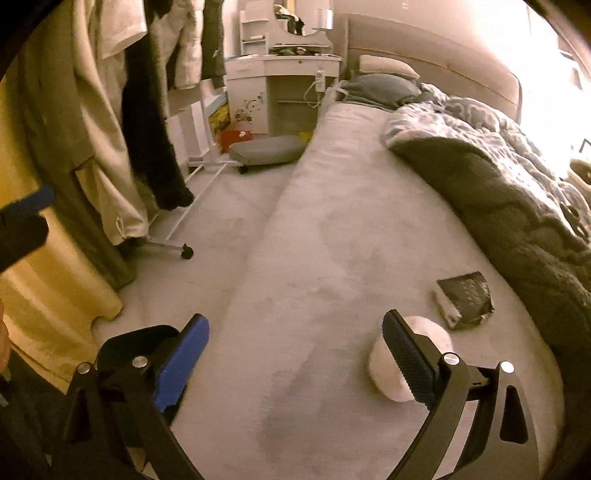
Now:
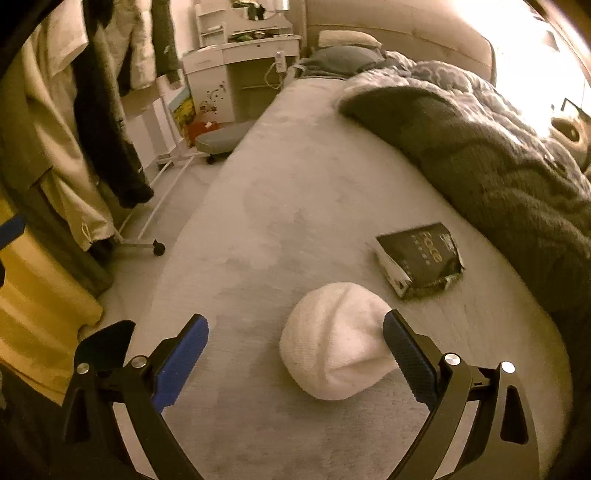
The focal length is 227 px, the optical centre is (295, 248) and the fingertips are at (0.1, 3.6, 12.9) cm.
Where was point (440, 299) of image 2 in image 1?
[476, 330]
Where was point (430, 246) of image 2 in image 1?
[473, 291]
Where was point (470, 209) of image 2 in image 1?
[500, 261]
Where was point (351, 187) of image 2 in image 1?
[410, 231]
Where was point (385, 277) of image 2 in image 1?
[441, 312]
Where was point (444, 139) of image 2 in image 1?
[487, 198]
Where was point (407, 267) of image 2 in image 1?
[458, 306]
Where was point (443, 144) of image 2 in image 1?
[485, 202]
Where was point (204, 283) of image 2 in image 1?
[298, 308]
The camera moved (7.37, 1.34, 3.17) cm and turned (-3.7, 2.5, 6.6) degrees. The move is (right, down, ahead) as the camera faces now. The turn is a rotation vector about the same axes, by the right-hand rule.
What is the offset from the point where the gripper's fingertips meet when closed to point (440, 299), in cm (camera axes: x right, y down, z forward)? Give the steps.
In image 1: (476, 330)
Lens distortion: too large to triangulate
Depth by eye ≈ 14.8 cm
Right of the camera ≈ 11.3 cm
Down from the camera ≈ 4.0 cm
Offset = (right, down, depth) - fingertips = (11.3, 4.0, 14.8) - (0.1, 3.6, 12.9) = (11.2, 0.4, 1.9) cm
Between the fingers? no
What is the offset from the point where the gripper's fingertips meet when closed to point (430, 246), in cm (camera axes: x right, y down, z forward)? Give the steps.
In image 1: (473, 291)
Lens distortion: too large to triangulate
Depth by eye ≈ 15.9 cm
Right of the camera ≈ 10.8 cm
Down from the camera ≈ -0.1 cm
Offset = (right, down, depth) - fingertips = (10.8, -0.1, 15.9) - (0.1, 3.6, 12.9) = (10.7, -3.7, 3.0) cm
Between the fingers? no
